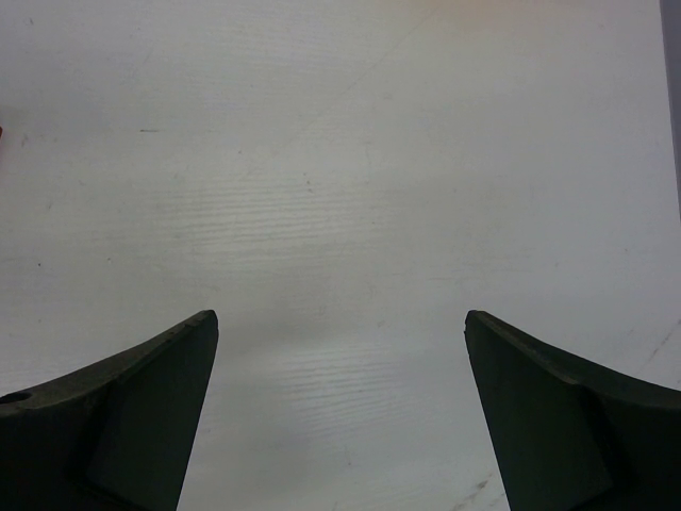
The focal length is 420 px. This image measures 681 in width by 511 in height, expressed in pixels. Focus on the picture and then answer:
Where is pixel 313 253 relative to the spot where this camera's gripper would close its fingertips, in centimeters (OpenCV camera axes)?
(-2.0, -2.3, 10.4)

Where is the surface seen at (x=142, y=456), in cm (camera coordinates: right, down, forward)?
(-4.7, 4.4, 9.3)

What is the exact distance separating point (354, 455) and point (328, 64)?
0.795 feet

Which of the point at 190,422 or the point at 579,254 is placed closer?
the point at 190,422

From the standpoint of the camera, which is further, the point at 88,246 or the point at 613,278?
the point at 613,278

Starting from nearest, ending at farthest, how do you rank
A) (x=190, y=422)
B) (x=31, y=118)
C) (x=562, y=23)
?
1. (x=190, y=422)
2. (x=31, y=118)
3. (x=562, y=23)

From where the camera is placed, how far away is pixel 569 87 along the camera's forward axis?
307 millimetres

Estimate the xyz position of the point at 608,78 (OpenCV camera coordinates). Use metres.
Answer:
(0.199, -0.141, 0.317)

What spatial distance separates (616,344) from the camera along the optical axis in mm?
309

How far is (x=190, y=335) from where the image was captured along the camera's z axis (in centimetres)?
12.3

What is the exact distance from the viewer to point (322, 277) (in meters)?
0.254

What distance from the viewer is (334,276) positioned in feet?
0.841

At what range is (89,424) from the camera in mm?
74

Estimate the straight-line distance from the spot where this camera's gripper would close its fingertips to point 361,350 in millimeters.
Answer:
116

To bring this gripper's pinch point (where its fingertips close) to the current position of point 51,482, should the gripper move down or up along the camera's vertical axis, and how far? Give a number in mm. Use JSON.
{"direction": "down", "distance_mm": 17}

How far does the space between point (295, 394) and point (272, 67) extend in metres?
0.196

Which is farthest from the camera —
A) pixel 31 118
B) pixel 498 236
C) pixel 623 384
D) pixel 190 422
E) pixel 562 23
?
pixel 562 23

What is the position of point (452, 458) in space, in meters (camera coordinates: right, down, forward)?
(0.068, 0.128, 0.271)

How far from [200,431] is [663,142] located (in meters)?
0.395

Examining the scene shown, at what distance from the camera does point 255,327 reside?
0.243 meters

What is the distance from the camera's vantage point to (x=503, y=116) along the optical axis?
0.292 meters

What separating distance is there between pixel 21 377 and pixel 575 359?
25.2 centimetres

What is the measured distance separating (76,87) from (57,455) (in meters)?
0.225

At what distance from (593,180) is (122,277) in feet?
1.062

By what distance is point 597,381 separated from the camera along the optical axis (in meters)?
0.082

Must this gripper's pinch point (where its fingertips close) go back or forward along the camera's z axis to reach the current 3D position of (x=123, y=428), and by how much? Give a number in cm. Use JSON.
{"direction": "back", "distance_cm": 6.4}

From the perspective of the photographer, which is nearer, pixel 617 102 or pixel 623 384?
pixel 623 384
